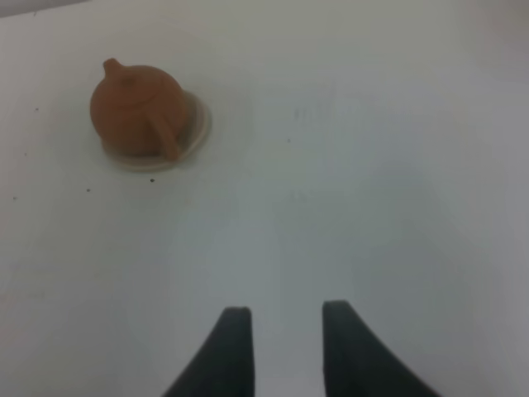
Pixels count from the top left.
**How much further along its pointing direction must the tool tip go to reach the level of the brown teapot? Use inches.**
13.3

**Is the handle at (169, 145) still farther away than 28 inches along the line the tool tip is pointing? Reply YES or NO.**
NO

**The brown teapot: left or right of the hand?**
left

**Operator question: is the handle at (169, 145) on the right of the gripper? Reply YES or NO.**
NO

